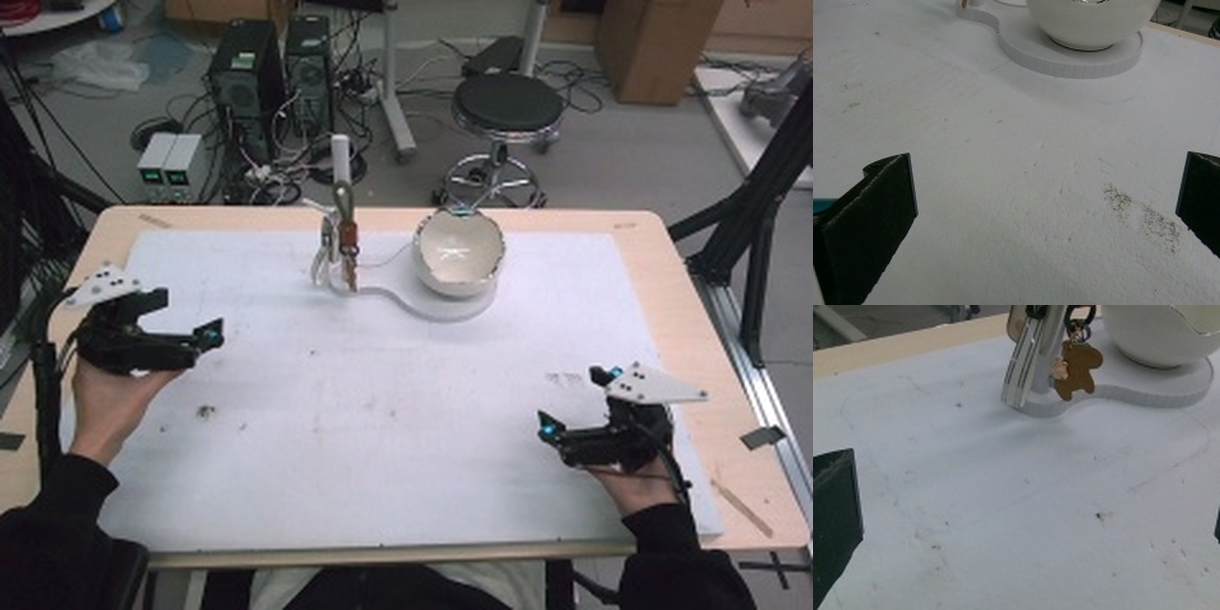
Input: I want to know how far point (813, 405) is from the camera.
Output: 30.7 centimeters or so.
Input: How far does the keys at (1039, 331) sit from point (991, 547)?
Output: About 16.0 centimeters.
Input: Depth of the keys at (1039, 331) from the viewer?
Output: Maybe 27.8 centimeters.
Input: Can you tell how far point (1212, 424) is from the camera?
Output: 36.3 centimeters from the camera.
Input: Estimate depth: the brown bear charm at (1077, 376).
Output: 31.0 centimeters.
